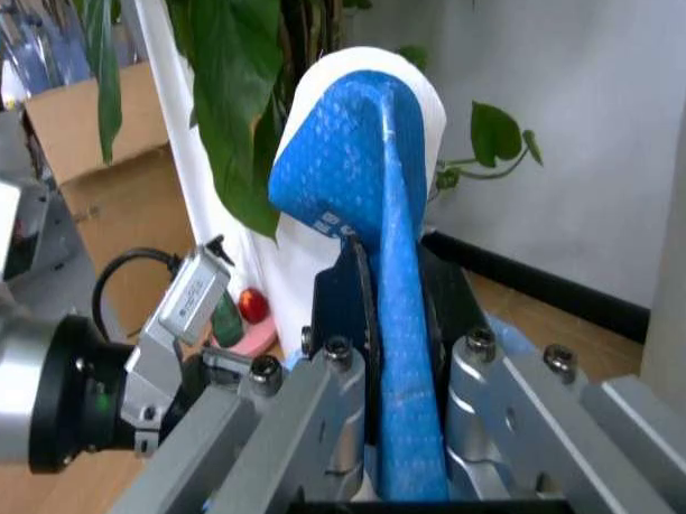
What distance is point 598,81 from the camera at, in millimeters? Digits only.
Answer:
666
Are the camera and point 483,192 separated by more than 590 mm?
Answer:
yes
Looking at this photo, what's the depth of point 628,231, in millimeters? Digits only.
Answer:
703
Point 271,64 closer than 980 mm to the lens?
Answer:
yes
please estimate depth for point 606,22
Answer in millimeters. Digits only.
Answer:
630
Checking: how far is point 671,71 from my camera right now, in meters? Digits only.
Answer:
0.584
